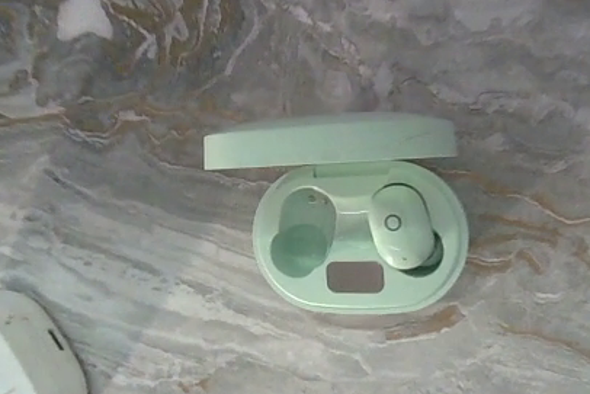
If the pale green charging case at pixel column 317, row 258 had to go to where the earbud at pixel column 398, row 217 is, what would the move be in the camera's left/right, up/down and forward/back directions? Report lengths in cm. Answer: right: 2.2, up: 1.1, back: 1.0
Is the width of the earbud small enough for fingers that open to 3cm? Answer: yes
